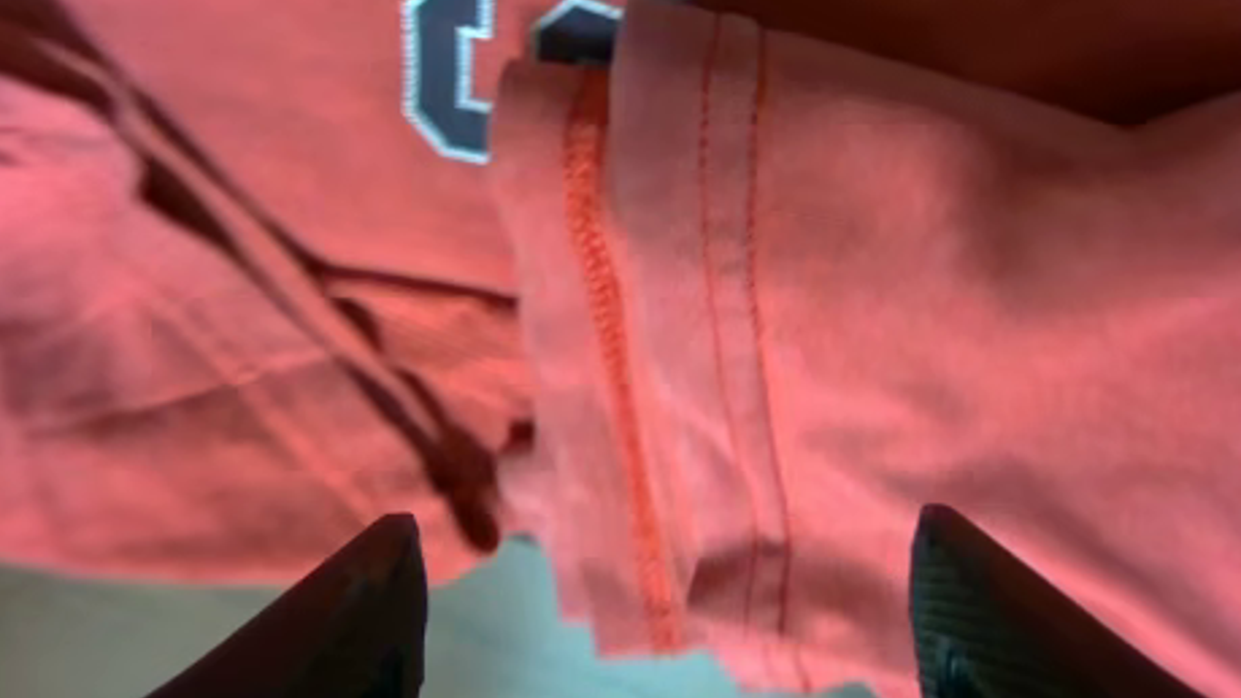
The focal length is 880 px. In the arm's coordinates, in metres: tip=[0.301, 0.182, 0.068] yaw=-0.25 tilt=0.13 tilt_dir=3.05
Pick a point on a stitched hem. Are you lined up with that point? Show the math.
Stitched hem: pixel (647, 323)
Spot straight below the gripper: (694, 394)
Gap right in the image: about -0.007 m
Gap up in the image: about 0.011 m
Image right, in the arm's axes = (cos(yaw), sin(yaw)) = (cos(-0.25), sin(-0.25)) = (0.969, -0.247)
Image up, in the arm's axes = (-sin(yaw), cos(yaw)) = (0.247, 0.969)
Move = gap right * image right + gap up * image up = -0.007 * (0.969, -0.247) + 0.011 * (0.247, 0.969) = (-0.004, 0.012) m
New position = tip + move = (0.301, 0.182) + (-0.004, 0.012) = (0.297, 0.194) m
Length of the move = sqrt((-0.004)^2 + 0.012^2) = 0.013 m
Lined up (within 0.02 m)? 0.013 < 0.02, so yes
